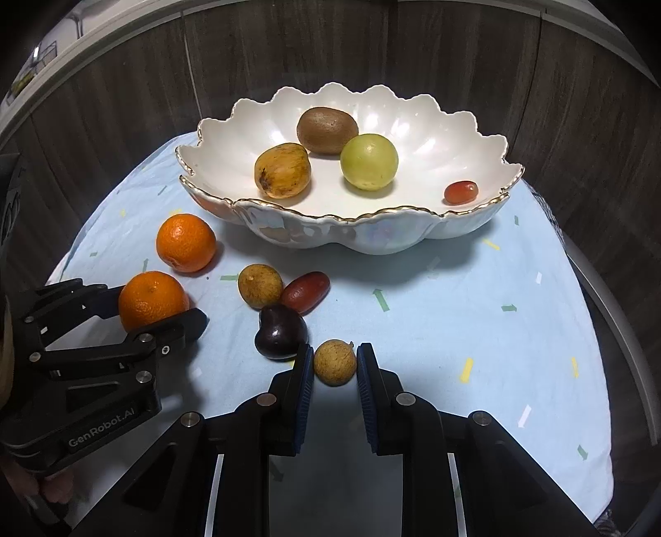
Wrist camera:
Distance of the small tan longan located at (335,362) from the lens? I need it in centimeters. -> Around 11.1 cm.
I want the one farther from the camera, the white scalloped bowl located at (434,136) or the spot at (450,240). -> The white scalloped bowl located at (434,136).
depth of the spot at (281,482)
I need it in centimeters. -> Around 9.1 cm.
